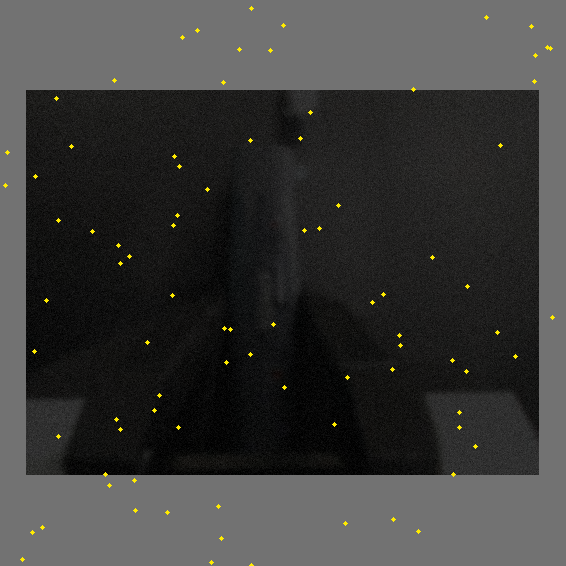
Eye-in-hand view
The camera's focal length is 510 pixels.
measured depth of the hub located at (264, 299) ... 14.9 centimeters.
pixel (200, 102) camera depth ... 17.3 centimeters.
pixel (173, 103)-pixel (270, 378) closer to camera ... Pixel (270, 378).
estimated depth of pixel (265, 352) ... 14.4 centimeters.
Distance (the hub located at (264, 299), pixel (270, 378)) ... 2.3 centimeters.
